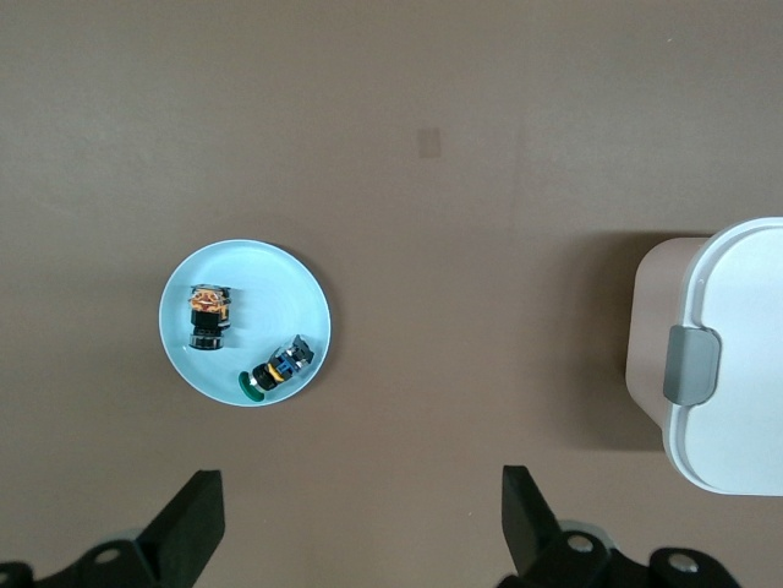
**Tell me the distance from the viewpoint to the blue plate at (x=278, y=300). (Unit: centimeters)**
52.4

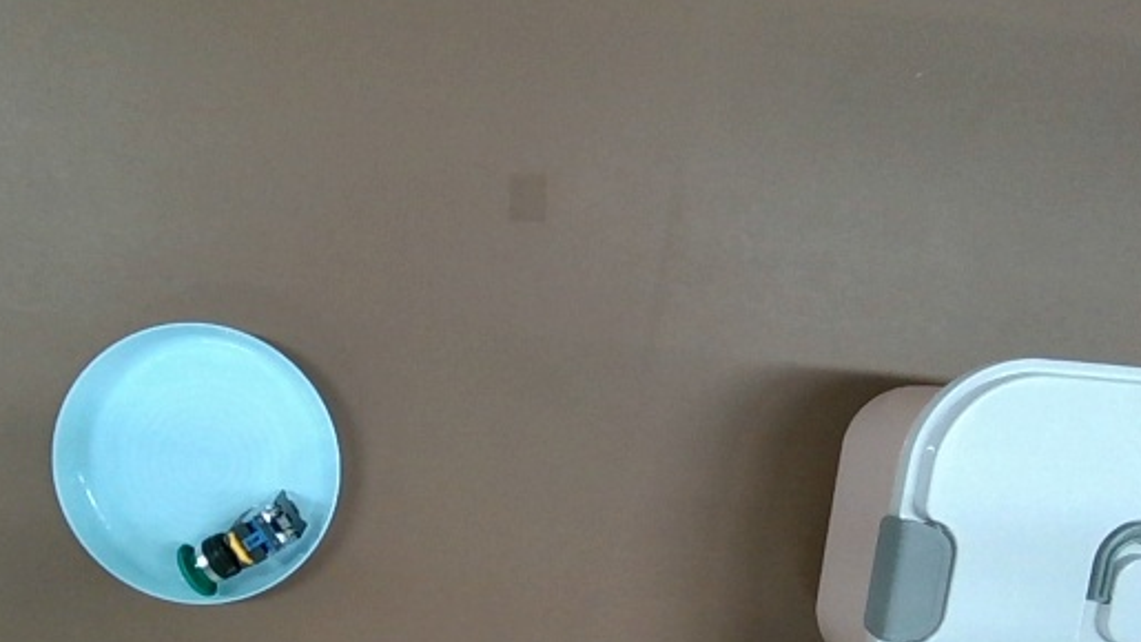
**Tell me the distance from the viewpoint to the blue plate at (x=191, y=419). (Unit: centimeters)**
56.7

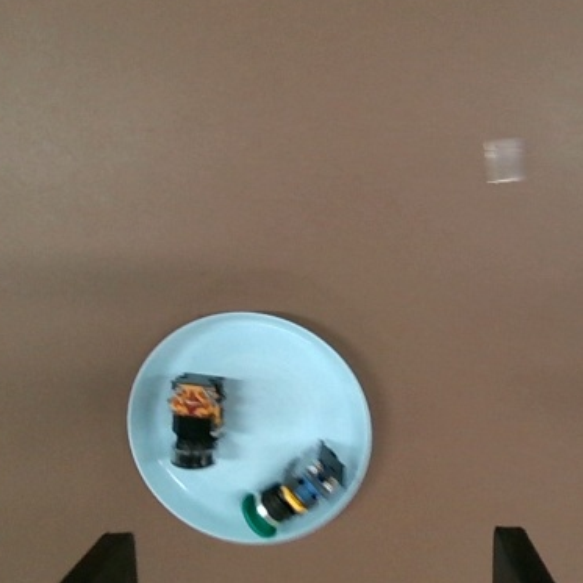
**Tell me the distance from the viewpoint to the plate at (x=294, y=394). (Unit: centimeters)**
46.9

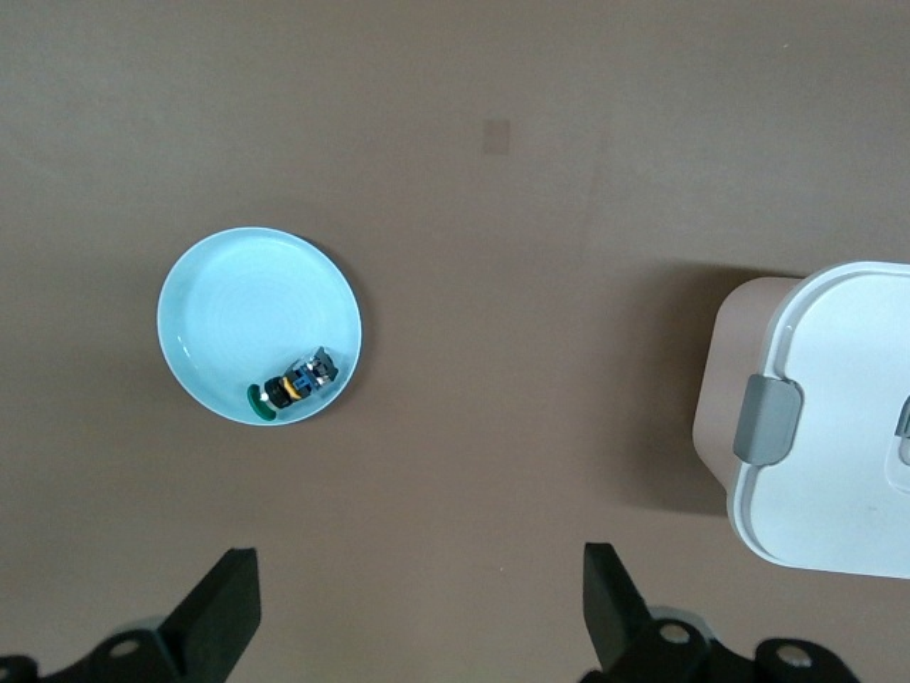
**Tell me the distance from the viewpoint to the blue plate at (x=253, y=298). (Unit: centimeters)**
51.3

